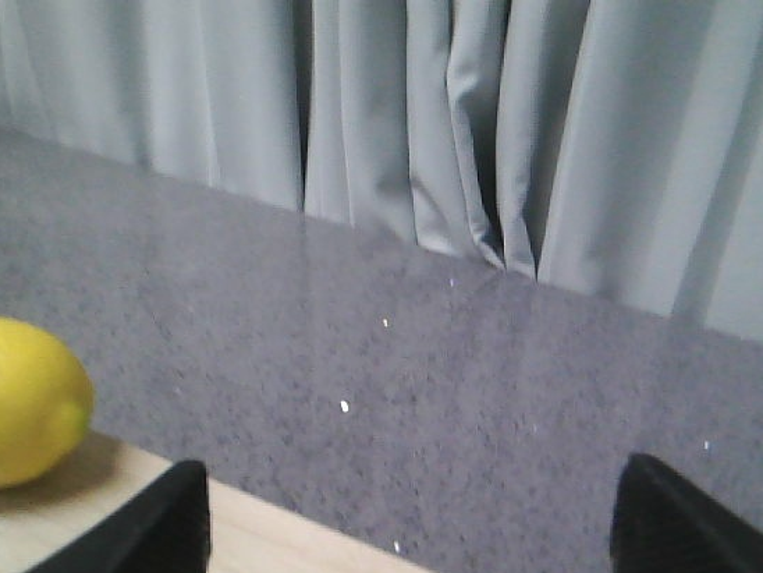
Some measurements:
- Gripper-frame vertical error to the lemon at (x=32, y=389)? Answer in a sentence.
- The TCP, moving up or down in the end effector's frame to center on the lemon at (x=32, y=389), needs to go 1.7 in down.
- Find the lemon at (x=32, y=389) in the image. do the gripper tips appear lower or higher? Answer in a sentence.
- In the image, the gripper tips appear lower than the lemon at (x=32, y=389).
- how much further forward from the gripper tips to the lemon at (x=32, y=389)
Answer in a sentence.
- Counting only the direction the gripper points, the lemon at (x=32, y=389) is ahead of the jaw tips by 5.2 in.
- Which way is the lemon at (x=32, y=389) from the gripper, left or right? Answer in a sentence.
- Aligning the TCP with the lemon at (x=32, y=389) requires a shift to the left.
